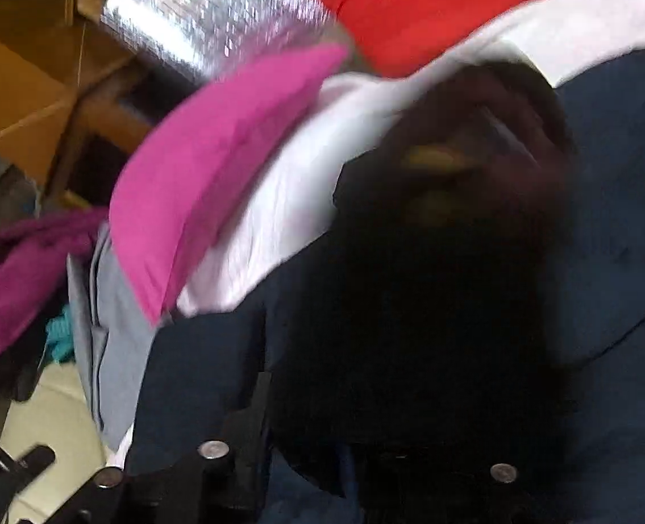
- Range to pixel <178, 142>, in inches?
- Roughly 14.4 in
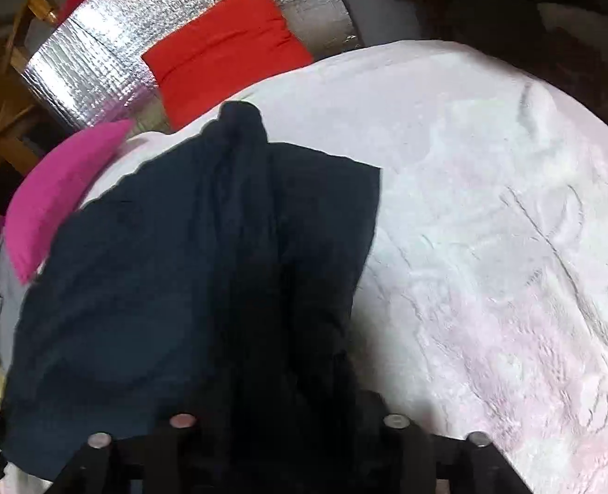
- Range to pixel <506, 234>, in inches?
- Roughly 5.4 in
